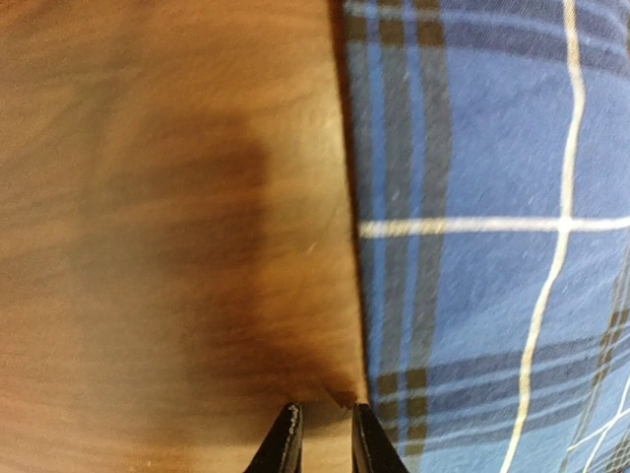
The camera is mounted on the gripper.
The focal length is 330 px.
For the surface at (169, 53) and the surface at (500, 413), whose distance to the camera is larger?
the surface at (500, 413)
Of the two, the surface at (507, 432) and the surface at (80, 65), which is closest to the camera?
the surface at (80, 65)
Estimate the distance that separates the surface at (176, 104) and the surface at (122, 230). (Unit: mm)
roughly 34 millimetres
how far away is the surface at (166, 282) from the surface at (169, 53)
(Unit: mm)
roughly 58 millimetres
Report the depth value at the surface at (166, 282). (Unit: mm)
roughly 79 millimetres
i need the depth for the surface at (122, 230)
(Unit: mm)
roughly 74 millimetres
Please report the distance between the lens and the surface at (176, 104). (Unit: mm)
roughly 69 millimetres
